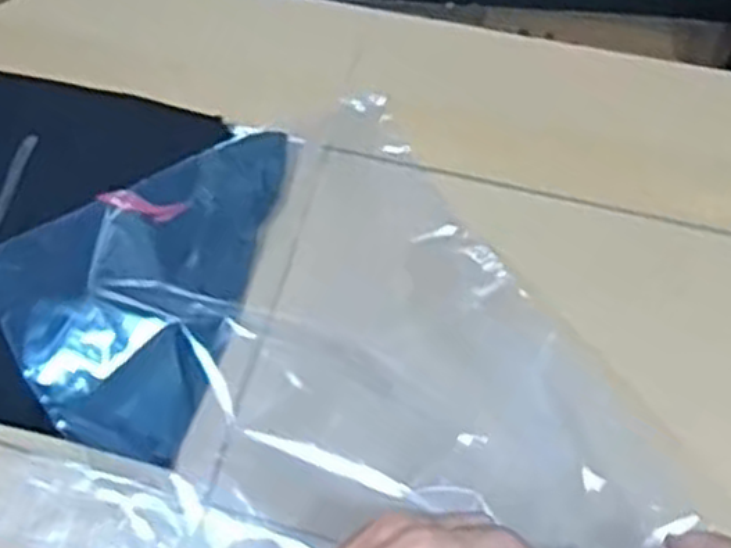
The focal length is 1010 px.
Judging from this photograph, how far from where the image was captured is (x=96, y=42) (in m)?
0.78

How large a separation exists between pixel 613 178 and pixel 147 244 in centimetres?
33.7

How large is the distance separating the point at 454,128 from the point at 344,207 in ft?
0.44

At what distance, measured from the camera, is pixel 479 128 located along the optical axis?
75.8cm

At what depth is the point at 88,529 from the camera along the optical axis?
601 mm

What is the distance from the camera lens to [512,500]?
0.56 m

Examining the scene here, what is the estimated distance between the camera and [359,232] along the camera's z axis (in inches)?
26.20

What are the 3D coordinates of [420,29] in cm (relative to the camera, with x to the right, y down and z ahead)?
(4.0, -18.0, 74.0)

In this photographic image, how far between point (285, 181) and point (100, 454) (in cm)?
21.5

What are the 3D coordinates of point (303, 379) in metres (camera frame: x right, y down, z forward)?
(-0.039, 0.064, 0.617)

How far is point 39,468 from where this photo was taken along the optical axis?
61.8 cm

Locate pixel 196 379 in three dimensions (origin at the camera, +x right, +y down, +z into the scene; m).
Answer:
(-0.103, 0.063, 0.611)

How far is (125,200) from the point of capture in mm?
662

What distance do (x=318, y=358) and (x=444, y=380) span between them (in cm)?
8.0

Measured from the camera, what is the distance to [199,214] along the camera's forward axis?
0.67 meters

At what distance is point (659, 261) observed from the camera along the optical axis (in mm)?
633
